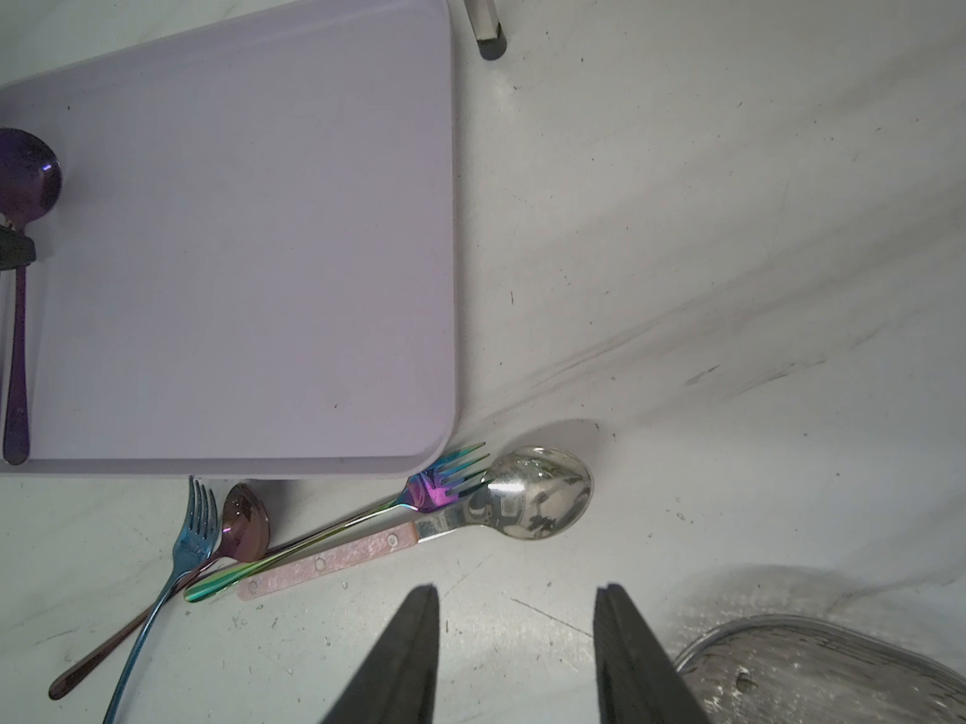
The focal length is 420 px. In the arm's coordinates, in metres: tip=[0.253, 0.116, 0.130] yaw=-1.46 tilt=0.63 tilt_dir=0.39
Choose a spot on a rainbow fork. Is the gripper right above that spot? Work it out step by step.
Rainbow fork: at (433, 490)
Where the gripper would land: (564, 524)
Gap right in the image ≈ -0.069 m
Gap up in the image ≈ 0.009 m
Image right, in the arm's axes = (cos(yaw), sin(yaw)) = (cos(-1.46), sin(-1.46)) = (0.111, -0.994)
Image up, in the arm's axes = (-sin(yaw), cos(yaw)) = (0.994, 0.111)
Move = gap right × image right + gap up × image up = -0.069 × (0.111, -0.994) + 0.009 × (0.994, 0.111) = (0.001, 0.070) m
Target = tip + move = (0.253, 0.116) + (0.001, 0.070) = (0.254, 0.186) m
Distance to move = √(0.001² + 0.070²) = 0.070 m
Lined up (within 0.02 m)? 0.070 ≥ 0.02, so no
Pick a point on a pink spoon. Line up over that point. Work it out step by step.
Pink spoon: at (536, 490)
Where the gripper would land: (564, 524)
Gap right in the image ≈ -0.012 m
Gap up in the image ≈ 0.013 m
Image right, in the arm's axes = (cos(yaw), sin(yaw)) = (cos(-1.46), sin(-1.46)) = (0.111, -0.994)
Image up, in the arm's axes = (-sin(yaw), cos(yaw)) = (0.994, 0.111)
Move = gap right × image right + gap up × image up = -0.012 × (0.111, -0.994) + 0.013 × (0.994, 0.111) = (0.012, 0.013) m
Target = tip + move = (0.253, 0.116) + (0.012, 0.013) = (0.265, 0.129) m
Distance to move = √(0.012² + 0.013²) = 0.018 m
Lined up already (within 0.02 m)? 0.018 < 0.02, so yes
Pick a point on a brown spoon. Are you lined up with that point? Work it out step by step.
Brown spoon: at (245, 522)
Where the gripper would land: (564, 524)
Gap right in the image ≈ -0.178 m
Gap up in the image ≈ -0.010 m
Image right, in the arm's axes = (cos(yaw), sin(yaw)) = (cos(-1.46), sin(-1.46)) = (0.111, -0.994)
Image up, in the arm's axes = (-sin(yaw), cos(yaw)) = (0.994, 0.111)
Move = gap right × image right + gap up × image up = -0.178 × (0.111, -0.994) + (-0.010) × (0.994, 0.111) = (-0.030, 0.176) m
Target = tip + move = (0.253, 0.116) + (-0.030, 0.176) = (0.223, 0.292) m
Distance to move = √((-0.030)² + 0.176²) = 0.179 m
Lined up (within 0.02 m)? 0.179 ≥ 0.02, so no
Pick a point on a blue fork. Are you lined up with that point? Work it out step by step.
Blue fork: at (190, 545)
Where the gripper would land: (564, 524)
Gap right in the image ≈ -0.222 m
Gap up in the image ≈ -0.027 m
Image right, in the arm's axes = (cos(yaw), sin(yaw)) = (cos(-1.46), sin(-1.46)) = (0.111, -0.994)
Image up, in the arm's axes = (-sin(yaw), cos(yaw)) = (0.994, 0.111)
Move = gap right × image right + gap up × image up = -0.222 × (0.111, -0.994) + (-0.027) × (0.994, 0.111) = (-0.051, 0.218) m
Target = tip + move = (0.253, 0.116) + (-0.051, 0.218) = (0.202, 0.334) m
Distance to move = √((-0.051)² + 0.218²) = 0.224 m
Lined up (within 0.02 m)? 0.224 ≥ 0.02, so no
